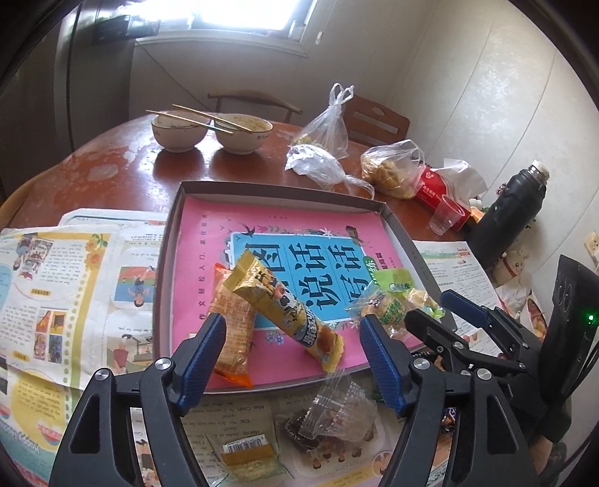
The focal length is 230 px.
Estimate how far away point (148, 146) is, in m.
0.347
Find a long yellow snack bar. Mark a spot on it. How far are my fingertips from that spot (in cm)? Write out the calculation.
Where the fingertips would meet: at (294, 316), depth ~ 13.1 cm
Long yellow snack bar: at (250, 280), depth ~ 16.1 cm
Forward = object depth - fingertip depth = 16.1 - 13.1 = 3.0 cm
Right of the fingertips ~ -3.1 cm
Down from the fingertips ~ -1.8 cm
Total distance = sqrt(forward**2 + right**2 + down**2) = sqrt(3.0**2 + (-3.1)**2 + (-1.8)**2) = 4.7 cm
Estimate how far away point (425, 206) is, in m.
0.499
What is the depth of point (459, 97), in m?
0.701
